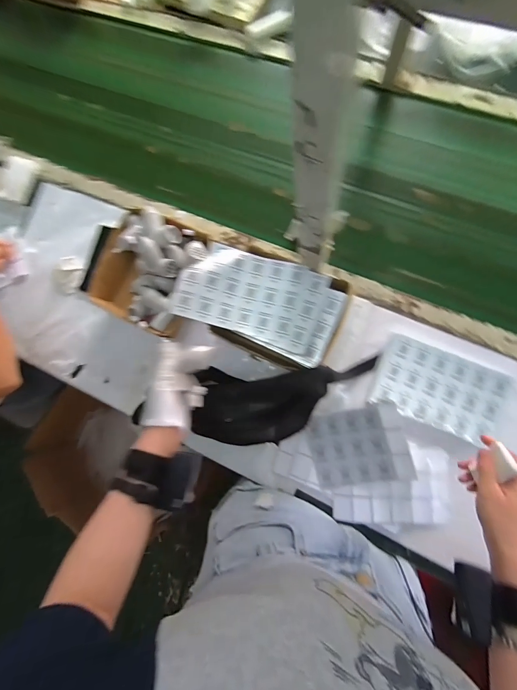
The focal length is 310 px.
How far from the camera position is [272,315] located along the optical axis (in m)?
0.52

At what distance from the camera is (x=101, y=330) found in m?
0.68

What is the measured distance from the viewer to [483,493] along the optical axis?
0.39 metres

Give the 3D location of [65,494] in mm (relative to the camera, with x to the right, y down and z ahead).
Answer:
(-619, 480, 999)

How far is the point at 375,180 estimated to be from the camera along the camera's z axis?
2.346 feet

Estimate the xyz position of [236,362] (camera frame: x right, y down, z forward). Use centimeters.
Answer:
(-4.4, 3.5, 62.8)

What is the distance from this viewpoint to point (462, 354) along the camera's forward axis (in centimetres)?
57.8

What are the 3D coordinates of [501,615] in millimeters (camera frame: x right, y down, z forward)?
(264, 293, 338)

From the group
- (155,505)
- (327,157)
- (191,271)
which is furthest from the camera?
(327,157)

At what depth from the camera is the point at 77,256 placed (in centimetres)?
69.5

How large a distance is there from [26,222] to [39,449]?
0.64 m

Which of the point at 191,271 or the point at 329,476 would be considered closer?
the point at 191,271

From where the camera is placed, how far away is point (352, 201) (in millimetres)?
611

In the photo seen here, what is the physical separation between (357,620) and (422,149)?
2.506 ft

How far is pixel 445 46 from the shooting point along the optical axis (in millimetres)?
608

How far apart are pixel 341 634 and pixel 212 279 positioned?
450 mm

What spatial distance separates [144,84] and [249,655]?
1.05 metres

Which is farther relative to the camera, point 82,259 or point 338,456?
point 82,259

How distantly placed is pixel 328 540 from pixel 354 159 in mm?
760

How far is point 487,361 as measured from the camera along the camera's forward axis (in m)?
0.57

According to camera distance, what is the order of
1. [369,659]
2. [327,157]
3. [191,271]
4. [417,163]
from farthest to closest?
[327,157]
[417,163]
[191,271]
[369,659]

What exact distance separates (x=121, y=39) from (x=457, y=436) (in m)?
1.16

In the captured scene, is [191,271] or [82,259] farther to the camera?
[82,259]
